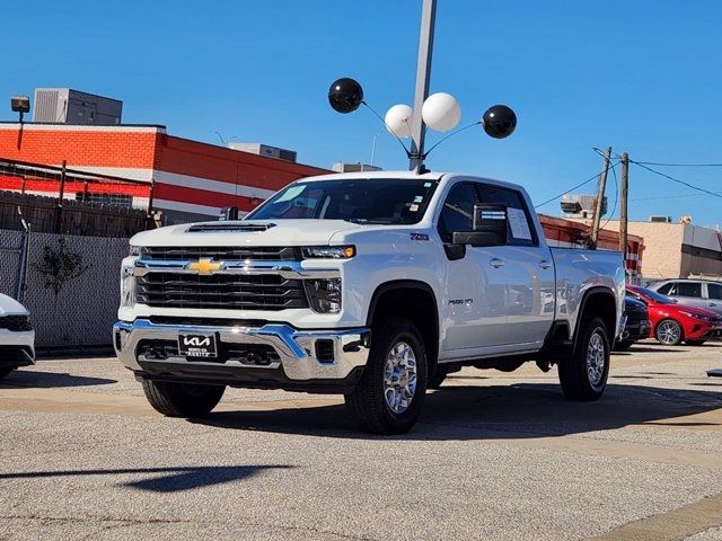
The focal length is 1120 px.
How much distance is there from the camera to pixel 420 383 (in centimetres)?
891

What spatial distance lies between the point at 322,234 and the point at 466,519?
9.92 feet

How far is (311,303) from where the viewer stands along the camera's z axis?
26.7 ft

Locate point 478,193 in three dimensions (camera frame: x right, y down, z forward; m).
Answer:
(1.09, -0.72, 10.39)

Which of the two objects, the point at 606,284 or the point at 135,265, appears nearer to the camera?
the point at 135,265

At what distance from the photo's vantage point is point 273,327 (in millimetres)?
8109

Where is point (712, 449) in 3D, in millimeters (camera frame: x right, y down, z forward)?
(2795, 1422, 8930)

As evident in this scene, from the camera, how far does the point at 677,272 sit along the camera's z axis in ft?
232

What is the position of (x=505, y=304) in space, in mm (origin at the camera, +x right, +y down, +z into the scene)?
(1303, 309, 10094)

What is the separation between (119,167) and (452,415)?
74.1 ft

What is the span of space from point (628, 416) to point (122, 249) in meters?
10.4

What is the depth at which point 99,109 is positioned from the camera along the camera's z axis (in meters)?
38.4

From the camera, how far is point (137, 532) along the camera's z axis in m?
5.12

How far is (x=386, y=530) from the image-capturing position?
17.5 ft

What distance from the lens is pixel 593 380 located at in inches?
477

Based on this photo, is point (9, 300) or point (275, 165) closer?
point (9, 300)

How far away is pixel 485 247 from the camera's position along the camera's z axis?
985cm

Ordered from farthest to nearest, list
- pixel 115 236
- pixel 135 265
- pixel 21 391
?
pixel 115 236 > pixel 21 391 > pixel 135 265

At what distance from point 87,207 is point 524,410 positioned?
9.93 metres

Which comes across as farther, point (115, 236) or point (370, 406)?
point (115, 236)

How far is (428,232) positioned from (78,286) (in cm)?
1007

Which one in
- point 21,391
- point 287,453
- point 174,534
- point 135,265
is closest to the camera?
point 174,534

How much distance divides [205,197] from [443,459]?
83.7 feet
